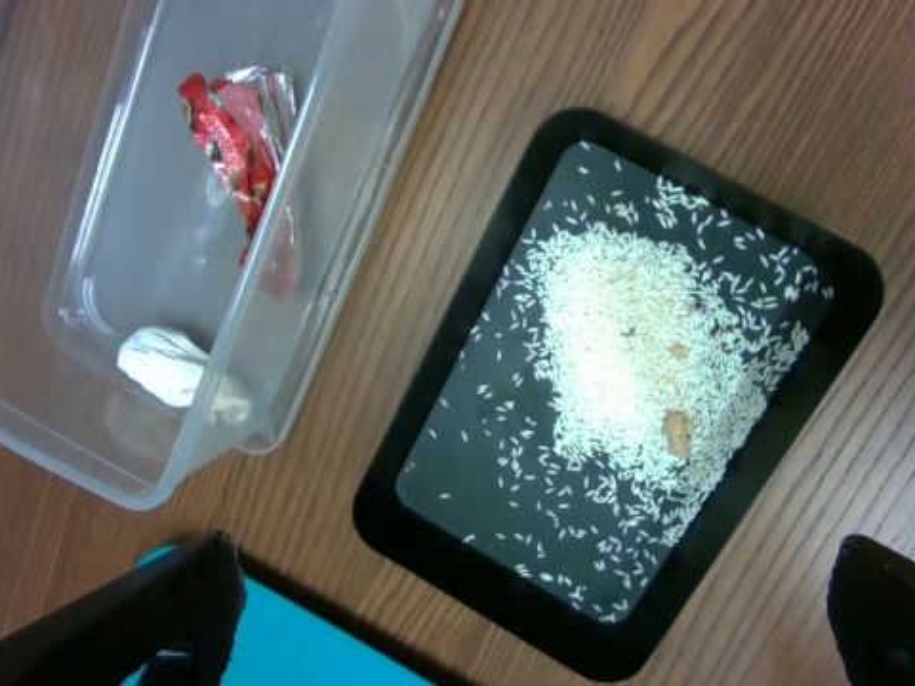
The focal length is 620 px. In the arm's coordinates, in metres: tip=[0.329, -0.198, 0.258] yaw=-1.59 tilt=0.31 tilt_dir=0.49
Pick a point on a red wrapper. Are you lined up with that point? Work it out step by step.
Red wrapper: pixel (235, 130)
Where the gripper would land: (606, 330)
Error right in the picture ~ -0.211 m
Error up in the picture ~ 0.112 m
Picture right, in the arm's axes = (cos(yaw), sin(yaw)) = (cos(-1.59), sin(-1.59)) = (-0.019, -1.000)
Picture up, in the arm's axes = (-sin(yaw), cos(yaw)) = (1.000, -0.019)
Move = error right * picture right + error up * picture up = -0.211 * (-0.019, -1.000) + 0.112 * (1.000, -0.019) = (0.116, 0.209) m
Target = tip + move = (0.329, -0.198) + (0.116, 0.209) = (0.445, 0.011) m
Distance to move = sqrt(0.116**2 + 0.209**2) = 0.239 m
Lined up (within 0.02 m)? 0.239 >= 0.02, so no
